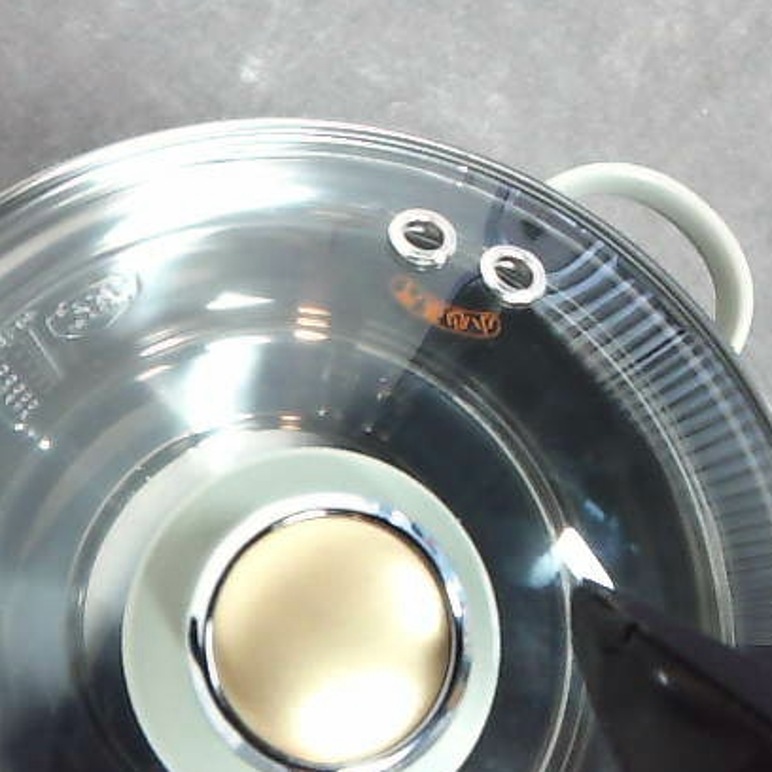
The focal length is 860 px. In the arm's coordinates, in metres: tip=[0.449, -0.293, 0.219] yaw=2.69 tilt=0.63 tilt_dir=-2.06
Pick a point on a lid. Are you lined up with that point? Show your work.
Lid: pixel (188, 653)
Where the gripper would land if it went straight down: (282, 616)
Offset right in the image ≈ -0.016 m
Offset up in the image ≈ -0.007 m
Image right, in the arm's axes = (cos(yaw), sin(yaw)) = (cos(2.69), sin(2.69)) = (-0.900, 0.436)
Image up, in the arm's axes = (-sin(yaw), cos(yaw)) = (-0.436, -0.900)
Move = offset right × image right + offset up × image up = -0.016 × (-0.900, 0.436) + (-0.007) × (-0.436, -0.900) = (0.017, -0.001) m
New position = tip + move = (0.449, -0.293) + (0.017, -0.001) = (0.466, -0.294) m
Length of the move = √(0.017² + (-0.001)²) = 0.017 m
Lined up (within 0.02 m)? 0.017 < 0.02, so yes
